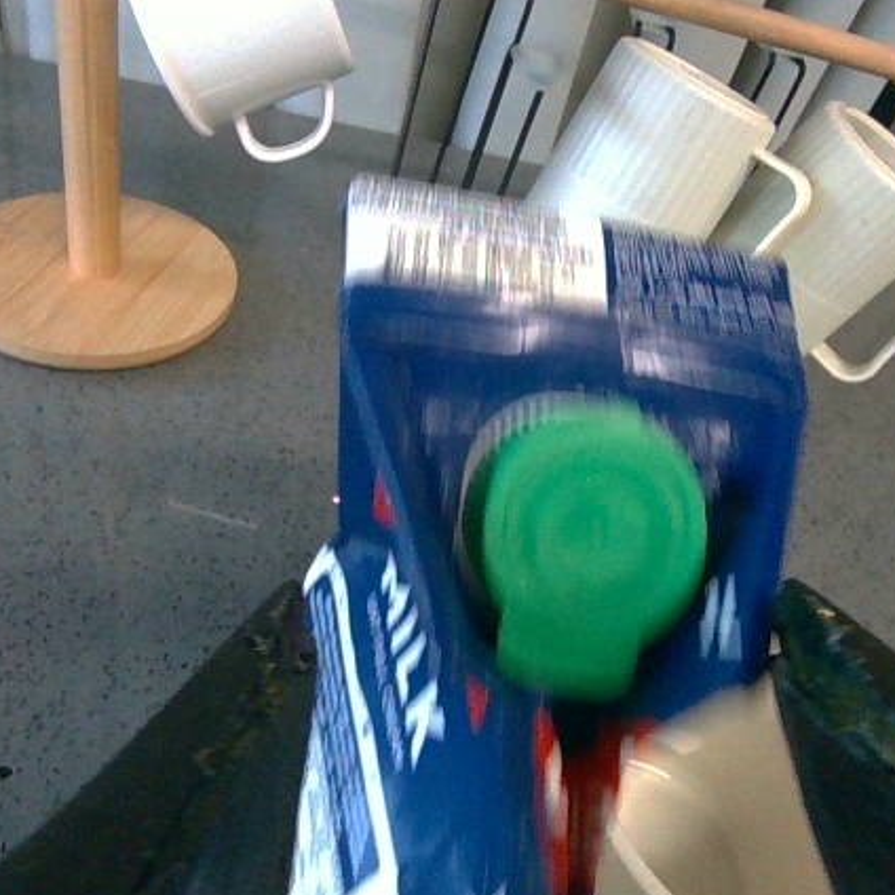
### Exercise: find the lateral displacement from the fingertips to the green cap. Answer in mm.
Should be 5 mm to the right.

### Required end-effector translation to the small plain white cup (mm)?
I'd say 86 mm to the left, 44 mm up and 253 mm forward.

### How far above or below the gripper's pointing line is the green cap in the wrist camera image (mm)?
13 mm up in the tool frame.

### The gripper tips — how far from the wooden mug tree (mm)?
It measures 329 mm.

